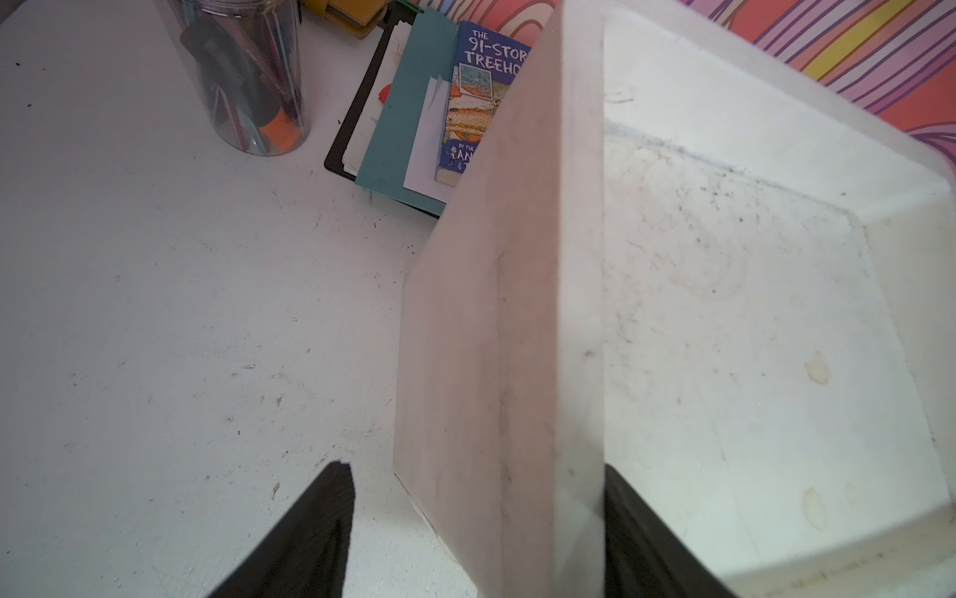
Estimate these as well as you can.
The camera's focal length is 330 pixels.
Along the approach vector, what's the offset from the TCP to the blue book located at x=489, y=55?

0.405 m

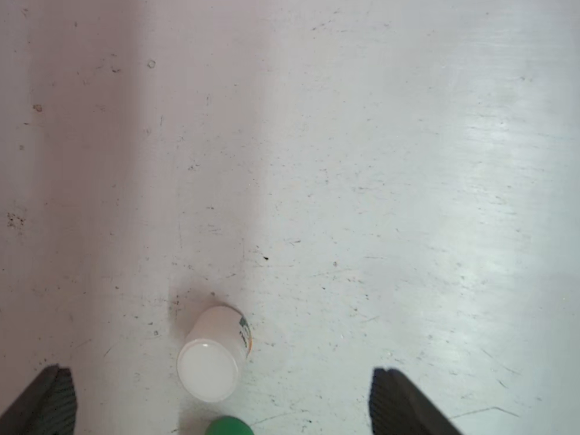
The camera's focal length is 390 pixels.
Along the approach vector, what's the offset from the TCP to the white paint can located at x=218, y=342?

0.072 m

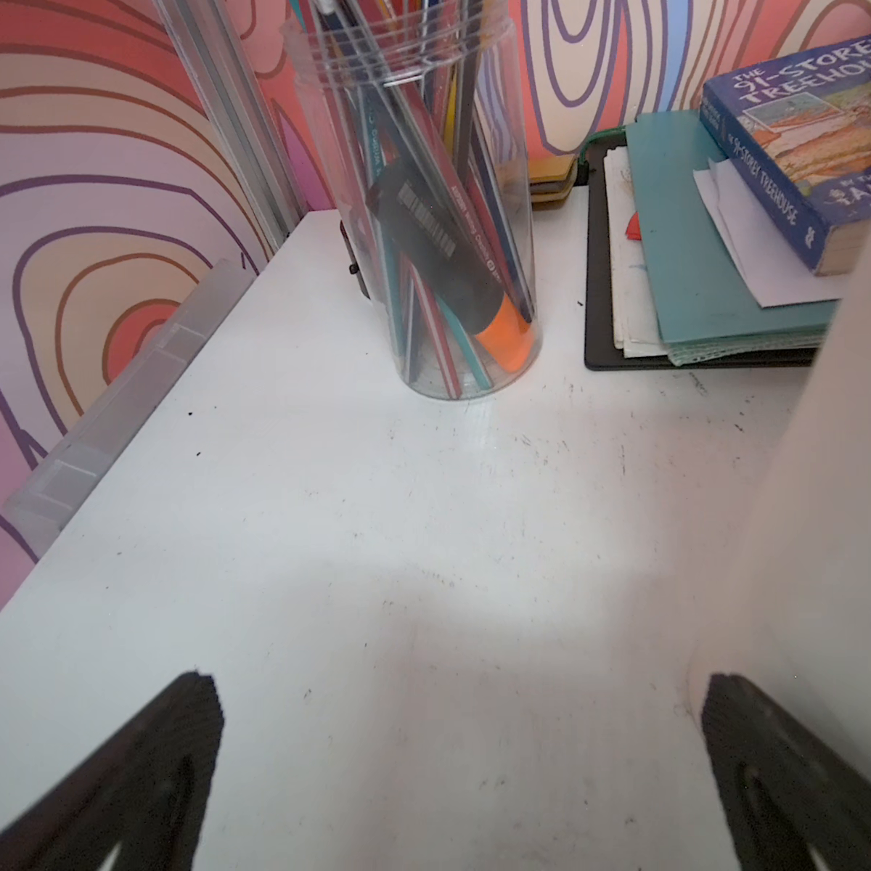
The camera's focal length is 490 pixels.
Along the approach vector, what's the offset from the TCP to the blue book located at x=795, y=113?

0.260 m

